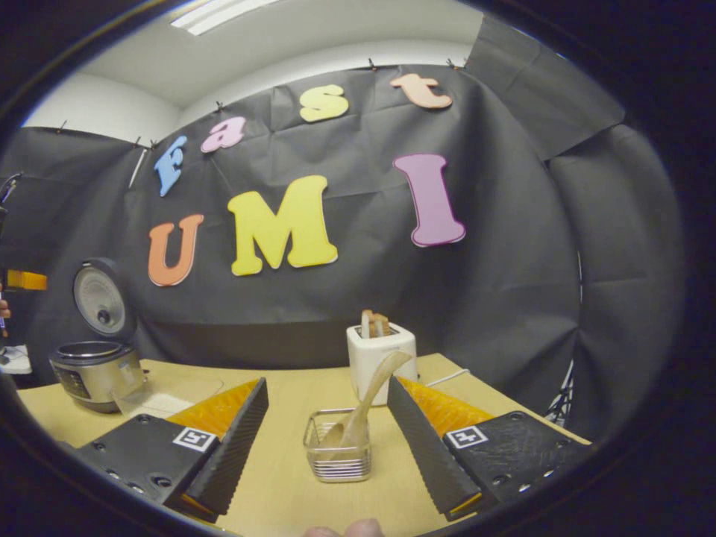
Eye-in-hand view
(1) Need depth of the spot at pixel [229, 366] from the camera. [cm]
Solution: 70.8 centimetres
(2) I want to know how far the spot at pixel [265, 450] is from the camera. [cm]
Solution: 26.1 centimetres
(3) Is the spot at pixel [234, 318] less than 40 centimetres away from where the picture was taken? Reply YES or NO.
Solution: NO
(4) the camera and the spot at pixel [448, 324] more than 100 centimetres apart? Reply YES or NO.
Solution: NO
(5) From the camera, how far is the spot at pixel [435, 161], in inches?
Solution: 26.0 inches
